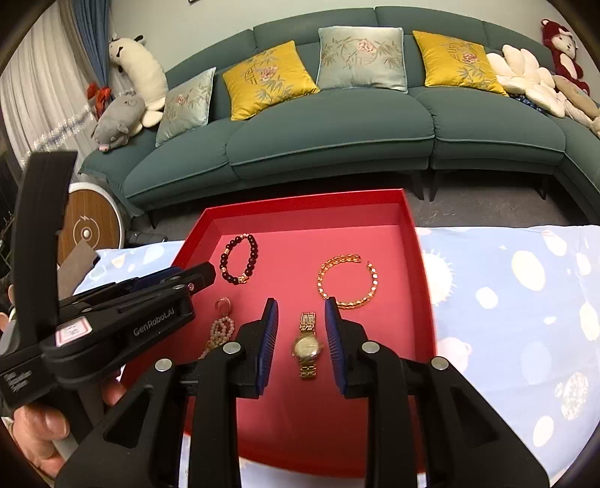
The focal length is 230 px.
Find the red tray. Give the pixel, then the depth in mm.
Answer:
[409, 240], 193 mm

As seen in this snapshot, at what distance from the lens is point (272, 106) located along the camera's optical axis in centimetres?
87.3

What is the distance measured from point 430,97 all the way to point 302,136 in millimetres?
507

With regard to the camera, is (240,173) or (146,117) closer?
(240,173)

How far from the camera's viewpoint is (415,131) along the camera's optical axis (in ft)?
1.887

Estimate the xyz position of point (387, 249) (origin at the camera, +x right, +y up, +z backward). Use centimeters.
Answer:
(9.0, -0.7, -22.7)

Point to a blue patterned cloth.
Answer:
[518, 300]

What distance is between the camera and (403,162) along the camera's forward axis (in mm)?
681

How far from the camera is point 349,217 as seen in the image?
252 mm

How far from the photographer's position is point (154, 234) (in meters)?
1.083

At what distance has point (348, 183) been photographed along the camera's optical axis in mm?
1007

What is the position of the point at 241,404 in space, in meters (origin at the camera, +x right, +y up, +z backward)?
(-0.048, -0.133, -0.152)

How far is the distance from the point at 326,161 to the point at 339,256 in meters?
0.539

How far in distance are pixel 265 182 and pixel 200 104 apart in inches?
25.47

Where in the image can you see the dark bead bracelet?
(240, 259)

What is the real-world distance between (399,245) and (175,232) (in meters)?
1.176

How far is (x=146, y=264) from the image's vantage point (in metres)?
0.315

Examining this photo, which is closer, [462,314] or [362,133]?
[462,314]

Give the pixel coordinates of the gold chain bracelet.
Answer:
(347, 282)

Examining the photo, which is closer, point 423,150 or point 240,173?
point 423,150

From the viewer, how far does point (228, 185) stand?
0.860 meters

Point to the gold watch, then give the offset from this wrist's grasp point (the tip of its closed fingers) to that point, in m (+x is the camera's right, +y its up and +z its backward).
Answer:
[308,347], offset (0.005, -0.046, -0.041)
